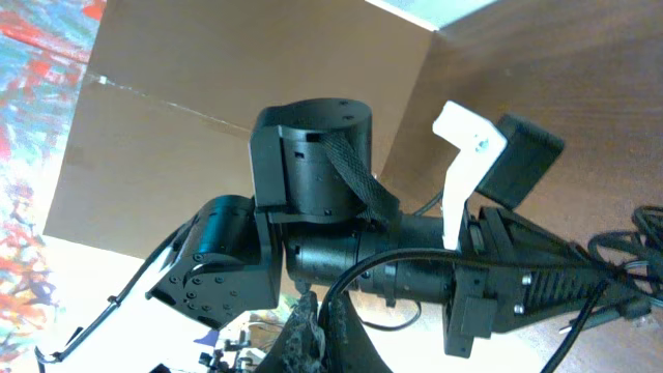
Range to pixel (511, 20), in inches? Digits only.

23.0

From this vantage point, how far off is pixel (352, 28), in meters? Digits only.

0.862

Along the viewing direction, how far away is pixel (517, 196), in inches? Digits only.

7.0

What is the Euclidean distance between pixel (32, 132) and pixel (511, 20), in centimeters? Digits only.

255.9

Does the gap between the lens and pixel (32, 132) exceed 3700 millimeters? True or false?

False

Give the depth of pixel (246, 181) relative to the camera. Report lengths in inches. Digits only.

34.0

